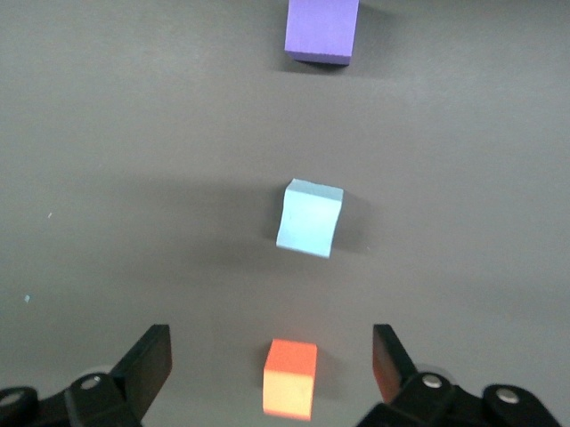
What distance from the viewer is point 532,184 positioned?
14.49 inches

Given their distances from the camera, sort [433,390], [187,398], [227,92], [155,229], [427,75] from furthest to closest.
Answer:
[187,398] > [155,229] > [227,92] > [427,75] > [433,390]

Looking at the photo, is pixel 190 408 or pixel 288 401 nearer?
pixel 288 401

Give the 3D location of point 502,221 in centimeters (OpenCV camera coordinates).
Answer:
(24.1, 0.8, 38.3)

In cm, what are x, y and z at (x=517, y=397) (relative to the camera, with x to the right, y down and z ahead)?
(6.3, 5.0, 9.4)

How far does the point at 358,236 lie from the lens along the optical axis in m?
0.414

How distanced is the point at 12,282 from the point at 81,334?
12.9 cm

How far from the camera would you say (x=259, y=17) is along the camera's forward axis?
36.4 cm

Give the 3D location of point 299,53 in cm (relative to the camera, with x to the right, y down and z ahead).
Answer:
(1.2, -15.2, 32.2)

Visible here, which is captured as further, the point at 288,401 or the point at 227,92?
the point at 288,401

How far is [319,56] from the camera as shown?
1.056 ft

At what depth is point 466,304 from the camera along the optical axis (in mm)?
415

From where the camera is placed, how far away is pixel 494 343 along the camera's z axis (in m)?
0.424

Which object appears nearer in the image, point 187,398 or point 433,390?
point 433,390

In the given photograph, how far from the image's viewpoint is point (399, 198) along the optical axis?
0.394m

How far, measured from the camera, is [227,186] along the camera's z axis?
1.381 feet

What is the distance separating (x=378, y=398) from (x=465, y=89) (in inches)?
15.97

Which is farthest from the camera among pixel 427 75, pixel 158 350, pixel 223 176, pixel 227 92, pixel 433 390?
pixel 223 176

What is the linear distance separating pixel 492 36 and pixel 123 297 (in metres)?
0.549

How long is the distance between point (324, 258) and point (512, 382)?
28.8 centimetres

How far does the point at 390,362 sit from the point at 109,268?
0.460m

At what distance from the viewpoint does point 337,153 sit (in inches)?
15.39

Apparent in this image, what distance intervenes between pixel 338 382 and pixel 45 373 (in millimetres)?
470
